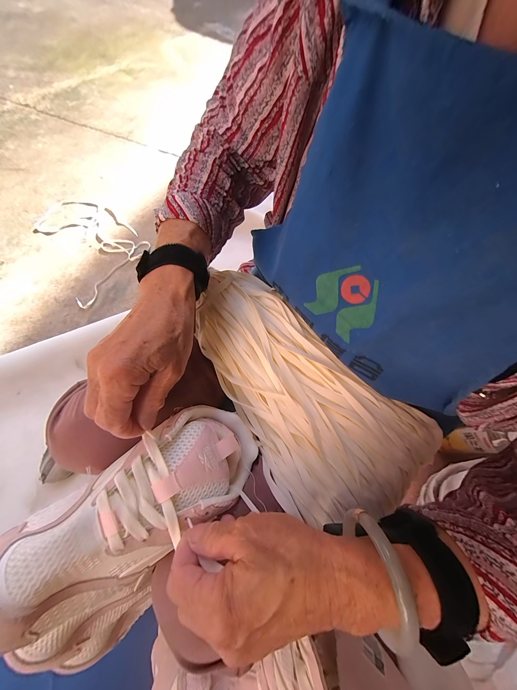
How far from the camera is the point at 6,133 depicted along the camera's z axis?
4.357ft

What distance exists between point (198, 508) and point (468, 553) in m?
0.184

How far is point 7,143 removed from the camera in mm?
1276

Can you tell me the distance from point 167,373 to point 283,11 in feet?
0.870

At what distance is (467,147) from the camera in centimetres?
11.9

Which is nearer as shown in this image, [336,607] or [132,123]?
[336,607]

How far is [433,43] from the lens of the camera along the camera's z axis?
0.340 ft

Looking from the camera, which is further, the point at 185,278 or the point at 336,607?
the point at 185,278

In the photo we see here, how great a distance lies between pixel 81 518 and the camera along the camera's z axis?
0.556ft

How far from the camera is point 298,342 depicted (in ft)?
0.894

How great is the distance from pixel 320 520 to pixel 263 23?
0.414 metres

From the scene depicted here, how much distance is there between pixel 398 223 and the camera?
165 millimetres

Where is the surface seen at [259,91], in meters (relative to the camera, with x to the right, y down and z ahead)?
(0.001, -0.207, 0.192)

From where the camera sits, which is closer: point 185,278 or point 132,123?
point 185,278

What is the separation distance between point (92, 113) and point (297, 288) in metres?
2.145

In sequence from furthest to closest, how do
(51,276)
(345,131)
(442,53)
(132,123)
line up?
1. (132,123)
2. (51,276)
3. (345,131)
4. (442,53)

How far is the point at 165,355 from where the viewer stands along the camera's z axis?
7.15 inches

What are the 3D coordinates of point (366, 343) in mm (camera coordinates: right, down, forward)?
(102, -2, 223)

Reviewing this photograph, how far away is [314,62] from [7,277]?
3.744 ft

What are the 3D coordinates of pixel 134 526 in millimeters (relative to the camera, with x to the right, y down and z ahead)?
(-94, 138, 178)

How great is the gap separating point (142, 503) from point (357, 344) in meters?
0.229

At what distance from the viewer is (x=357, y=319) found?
0.710 ft

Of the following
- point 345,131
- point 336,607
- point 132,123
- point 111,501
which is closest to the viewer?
point 336,607
